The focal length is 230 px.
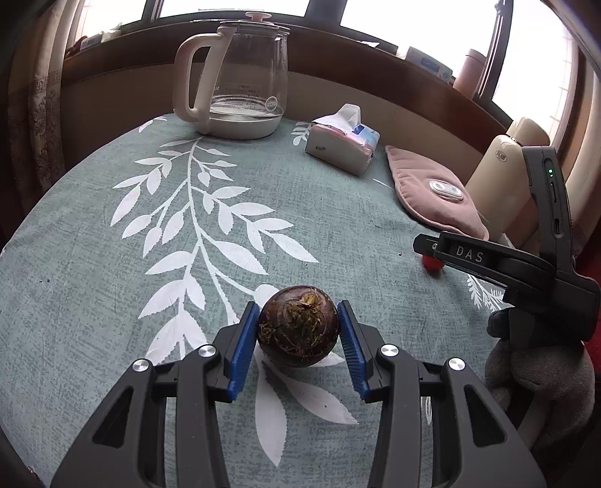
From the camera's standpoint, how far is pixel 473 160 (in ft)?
1.55

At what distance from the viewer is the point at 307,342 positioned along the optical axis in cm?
10.0

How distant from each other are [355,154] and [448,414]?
30.8cm

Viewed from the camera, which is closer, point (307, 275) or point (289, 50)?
point (307, 275)

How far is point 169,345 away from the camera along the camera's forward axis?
11.0cm

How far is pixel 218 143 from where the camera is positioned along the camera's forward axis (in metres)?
0.29

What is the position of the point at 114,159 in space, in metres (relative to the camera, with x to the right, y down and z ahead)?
(-0.218, -0.105, 0.195)

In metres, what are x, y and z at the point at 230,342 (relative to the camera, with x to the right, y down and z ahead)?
(-0.027, 0.038, 0.085)

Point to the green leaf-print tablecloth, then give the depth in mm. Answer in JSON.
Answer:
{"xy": [113, 262], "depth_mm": 128}

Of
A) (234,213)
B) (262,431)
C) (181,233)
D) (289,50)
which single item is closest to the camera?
(262,431)

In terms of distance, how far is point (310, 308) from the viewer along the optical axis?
10.6cm

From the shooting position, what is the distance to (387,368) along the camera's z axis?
0.230 feet

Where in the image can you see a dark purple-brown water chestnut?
(299,330)

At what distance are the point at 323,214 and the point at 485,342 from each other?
0.22 meters

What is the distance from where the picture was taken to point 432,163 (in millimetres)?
345

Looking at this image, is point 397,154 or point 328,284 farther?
point 397,154

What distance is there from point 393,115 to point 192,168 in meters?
0.46

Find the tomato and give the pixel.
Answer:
(432,264)

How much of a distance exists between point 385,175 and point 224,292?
0.31 m

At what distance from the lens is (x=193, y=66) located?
370 mm
